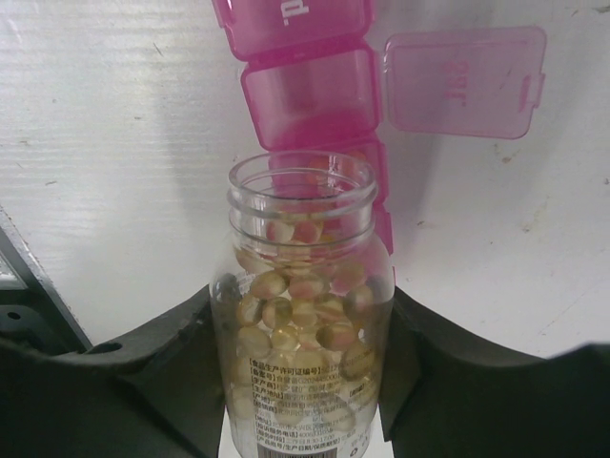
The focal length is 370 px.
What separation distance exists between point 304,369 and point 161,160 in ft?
0.329

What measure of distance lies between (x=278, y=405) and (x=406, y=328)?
0.038m

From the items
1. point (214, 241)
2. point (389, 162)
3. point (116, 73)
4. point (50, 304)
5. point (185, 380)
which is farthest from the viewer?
point (50, 304)

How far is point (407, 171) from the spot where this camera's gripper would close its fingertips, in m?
0.060

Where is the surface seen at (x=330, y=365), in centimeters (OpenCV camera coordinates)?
(0.6, 3.3, 9.2)

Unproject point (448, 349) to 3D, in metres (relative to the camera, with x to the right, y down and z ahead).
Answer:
(0.027, 0.023, 0.071)

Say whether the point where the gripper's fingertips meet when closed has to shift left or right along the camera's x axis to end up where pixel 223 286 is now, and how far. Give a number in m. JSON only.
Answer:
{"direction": "left", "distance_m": 0.020}

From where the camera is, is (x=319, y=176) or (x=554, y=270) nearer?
(x=319, y=176)

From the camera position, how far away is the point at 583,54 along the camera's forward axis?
122 mm

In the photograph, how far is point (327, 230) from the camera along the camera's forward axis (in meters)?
0.087

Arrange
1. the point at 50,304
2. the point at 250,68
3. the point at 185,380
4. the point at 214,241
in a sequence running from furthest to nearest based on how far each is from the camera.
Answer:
the point at 50,304
the point at 214,241
the point at 250,68
the point at 185,380

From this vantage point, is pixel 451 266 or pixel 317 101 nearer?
pixel 317 101

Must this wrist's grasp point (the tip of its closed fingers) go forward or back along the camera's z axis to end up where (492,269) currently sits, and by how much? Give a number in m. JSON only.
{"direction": "forward", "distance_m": 0.037}

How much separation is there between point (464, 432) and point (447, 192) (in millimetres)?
112

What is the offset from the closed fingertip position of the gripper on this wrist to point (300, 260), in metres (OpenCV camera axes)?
(0.000, -0.011, -0.062)

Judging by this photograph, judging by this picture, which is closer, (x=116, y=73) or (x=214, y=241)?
(x=116, y=73)

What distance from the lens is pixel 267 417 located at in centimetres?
9.7

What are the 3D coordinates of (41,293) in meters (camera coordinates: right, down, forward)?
(-0.147, 0.034, 0.204)

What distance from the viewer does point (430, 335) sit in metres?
0.082

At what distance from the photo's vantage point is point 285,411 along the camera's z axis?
9.5 cm

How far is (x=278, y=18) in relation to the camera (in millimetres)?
95

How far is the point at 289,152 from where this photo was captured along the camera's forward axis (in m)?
0.111

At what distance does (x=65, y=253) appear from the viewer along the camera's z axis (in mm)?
176

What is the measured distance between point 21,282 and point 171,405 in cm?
17.9

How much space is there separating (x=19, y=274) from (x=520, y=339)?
28.5 cm

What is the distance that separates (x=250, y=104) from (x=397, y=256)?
0.344 feet

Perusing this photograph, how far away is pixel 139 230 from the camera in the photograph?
16.8 cm
